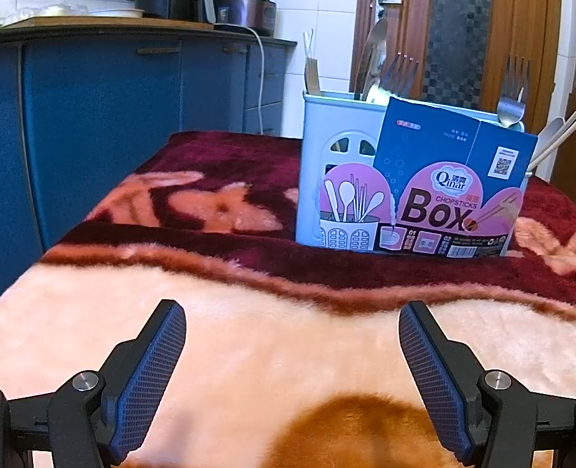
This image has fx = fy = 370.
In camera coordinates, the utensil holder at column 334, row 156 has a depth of 250 millimetres.
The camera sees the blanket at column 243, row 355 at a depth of 175 millimetres.
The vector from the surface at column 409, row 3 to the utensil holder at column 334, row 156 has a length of 1370 millimetres.
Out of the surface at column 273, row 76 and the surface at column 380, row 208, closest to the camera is the surface at column 380, row 208.
